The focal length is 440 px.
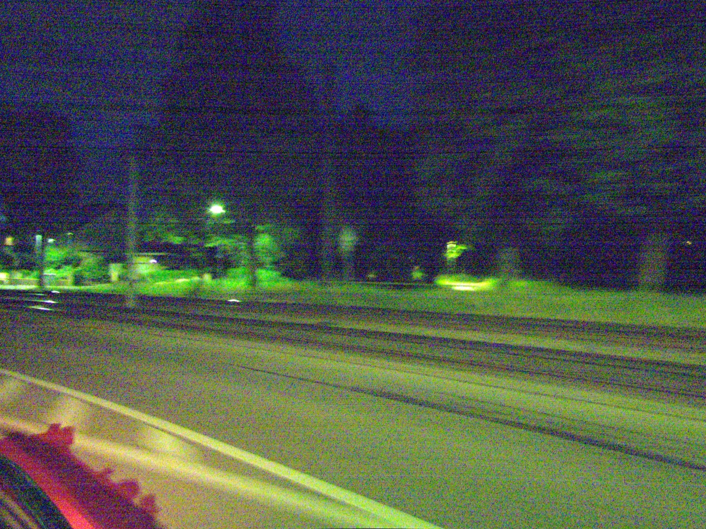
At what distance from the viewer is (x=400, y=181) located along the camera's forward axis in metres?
26.2

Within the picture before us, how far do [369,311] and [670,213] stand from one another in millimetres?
11120

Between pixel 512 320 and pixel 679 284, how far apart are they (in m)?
16.2

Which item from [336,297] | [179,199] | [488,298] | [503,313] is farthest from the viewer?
[179,199]

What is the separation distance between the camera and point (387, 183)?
2556 centimetres

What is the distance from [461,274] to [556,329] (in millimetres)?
48861

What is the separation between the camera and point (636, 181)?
46.2 ft

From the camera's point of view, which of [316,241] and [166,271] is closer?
[316,241]

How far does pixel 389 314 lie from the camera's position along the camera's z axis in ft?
47.7

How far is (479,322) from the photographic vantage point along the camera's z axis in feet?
41.1

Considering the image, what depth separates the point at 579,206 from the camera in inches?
546

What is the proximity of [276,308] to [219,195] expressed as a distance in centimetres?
867

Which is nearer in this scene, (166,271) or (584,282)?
(584,282)

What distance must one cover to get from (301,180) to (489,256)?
3074 cm

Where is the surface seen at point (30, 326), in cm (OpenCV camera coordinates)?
(-884, 166, 1247)

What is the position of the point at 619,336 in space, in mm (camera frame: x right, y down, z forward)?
(6234, 1630, 10057)

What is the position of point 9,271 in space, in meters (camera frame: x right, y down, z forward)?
(-40.44, 0.85, 53.62)

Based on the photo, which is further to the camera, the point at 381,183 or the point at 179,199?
the point at 381,183

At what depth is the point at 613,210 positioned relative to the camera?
13220 mm

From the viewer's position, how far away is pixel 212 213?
27031 mm

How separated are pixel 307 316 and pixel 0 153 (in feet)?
95.1

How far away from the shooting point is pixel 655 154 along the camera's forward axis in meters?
11.5

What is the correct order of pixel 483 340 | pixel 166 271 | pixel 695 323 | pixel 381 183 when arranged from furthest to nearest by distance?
pixel 166 271, pixel 381 183, pixel 695 323, pixel 483 340
